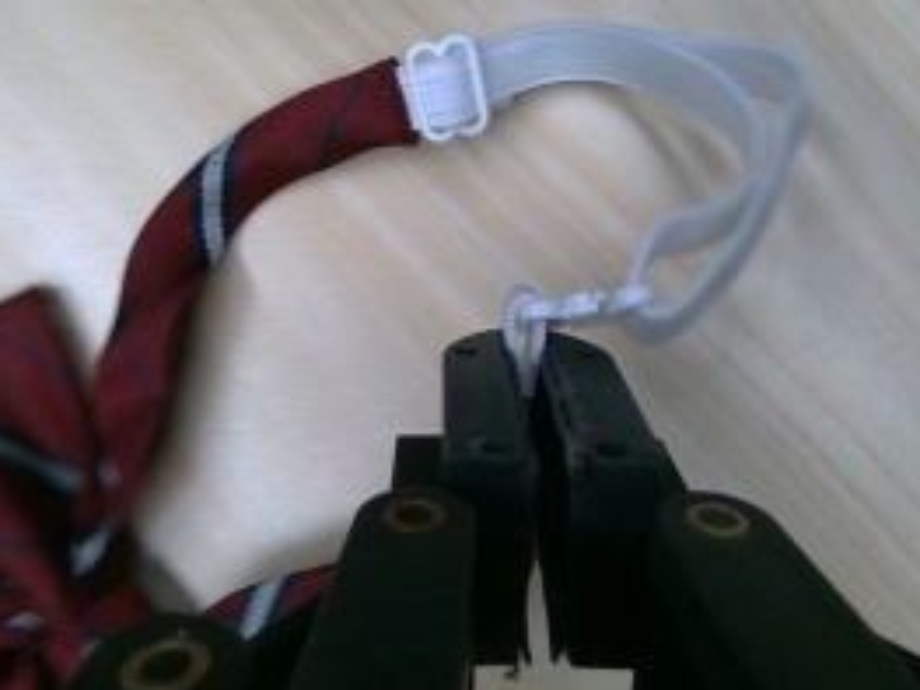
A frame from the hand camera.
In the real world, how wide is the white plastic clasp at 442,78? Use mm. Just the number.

13

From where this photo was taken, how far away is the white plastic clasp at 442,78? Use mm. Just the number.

124

